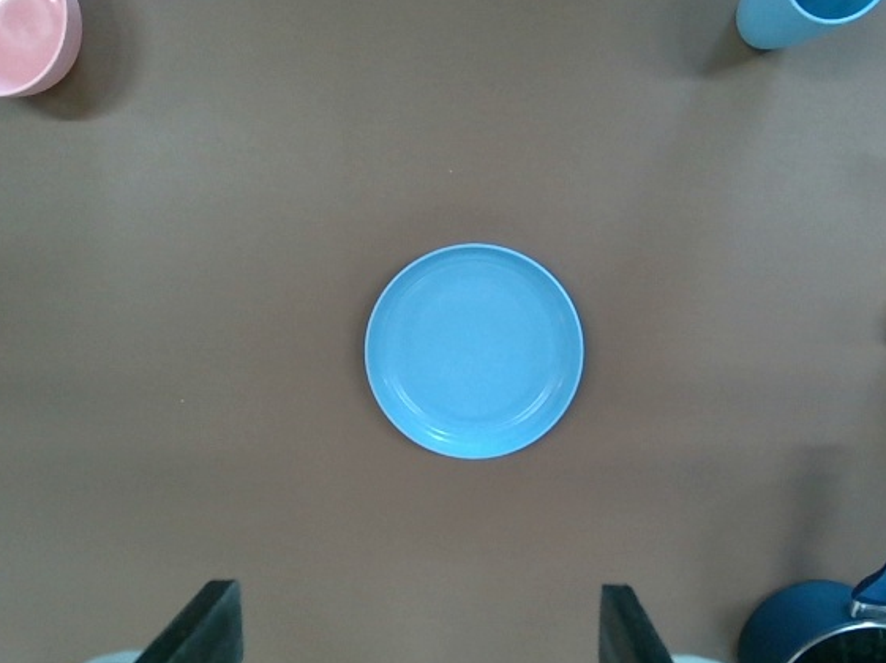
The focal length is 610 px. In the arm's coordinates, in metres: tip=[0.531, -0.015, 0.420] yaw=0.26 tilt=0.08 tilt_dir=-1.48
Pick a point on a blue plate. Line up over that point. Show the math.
Blue plate: at (474, 330)
Spot straight below the gripper: (456, 352)
Offset right in the picture ≈ 0.017 m
Offset up in the picture ≈ 0.020 m
Picture right, in the arm's axes = (cos(yaw), sin(yaw)) = (cos(0.26), sin(0.26)) = (0.966, 0.257)
Picture up, in the arm's axes = (-sin(yaw), cos(yaw)) = (-0.257, 0.966)
Move = offset right × picture right + offset up × picture up = 0.017 × (0.966, 0.257) + 0.020 × (-0.257, 0.966) = (0.011, 0.024) m
Goal = tip + move = (0.531, -0.015) + (0.011, 0.024) = (0.542, 0.009) m
Distance to move = √(0.011² + 0.024²) = 0.026 m
Already lined up (within 0.02 m)? 0.026 ≥ 0.02, so no
